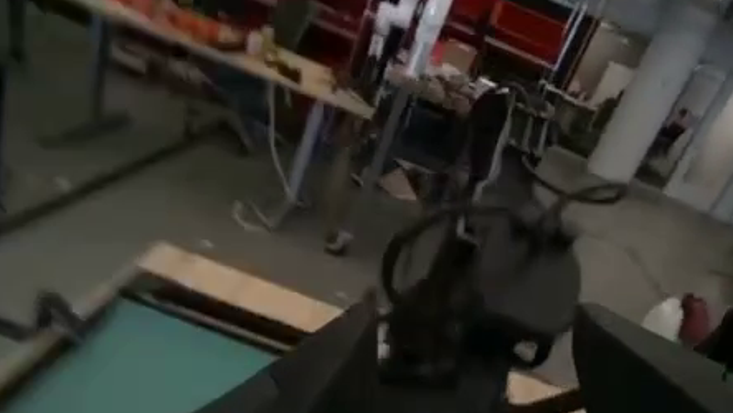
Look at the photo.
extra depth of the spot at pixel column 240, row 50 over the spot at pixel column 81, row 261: 2.2 feet.
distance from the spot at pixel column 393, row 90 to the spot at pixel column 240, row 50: 2.7 feet.
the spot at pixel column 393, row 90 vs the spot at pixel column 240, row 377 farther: The spot at pixel column 393, row 90.
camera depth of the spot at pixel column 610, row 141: 17.7 feet.
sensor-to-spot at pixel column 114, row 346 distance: 2.1 feet.
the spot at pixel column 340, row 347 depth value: 0.3 feet.
